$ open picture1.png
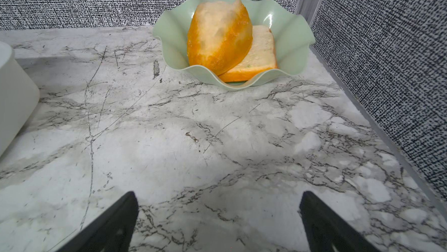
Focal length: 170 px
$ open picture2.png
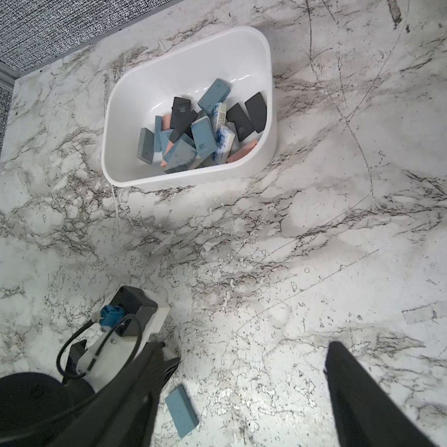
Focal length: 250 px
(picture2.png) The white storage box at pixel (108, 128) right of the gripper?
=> No
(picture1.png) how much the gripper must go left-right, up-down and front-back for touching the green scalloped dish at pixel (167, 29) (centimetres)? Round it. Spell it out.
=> Left: eight centimetres / up: seven centimetres / forward: twenty-two centimetres
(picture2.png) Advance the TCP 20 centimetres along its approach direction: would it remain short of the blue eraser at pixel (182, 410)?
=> No
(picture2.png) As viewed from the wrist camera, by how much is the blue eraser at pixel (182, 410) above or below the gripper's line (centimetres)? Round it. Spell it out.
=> Down: twenty-four centimetres
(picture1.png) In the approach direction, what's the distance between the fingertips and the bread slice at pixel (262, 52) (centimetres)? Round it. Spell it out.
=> Seventeen centimetres
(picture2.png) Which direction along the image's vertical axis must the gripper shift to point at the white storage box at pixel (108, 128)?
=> Up
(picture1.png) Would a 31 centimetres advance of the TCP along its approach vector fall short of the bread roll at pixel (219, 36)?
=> No
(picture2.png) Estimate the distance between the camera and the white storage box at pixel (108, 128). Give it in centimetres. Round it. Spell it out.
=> Thirty-six centimetres
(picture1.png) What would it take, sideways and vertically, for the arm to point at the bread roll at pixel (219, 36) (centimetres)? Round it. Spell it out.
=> Left: zero centimetres / up: seven centimetres
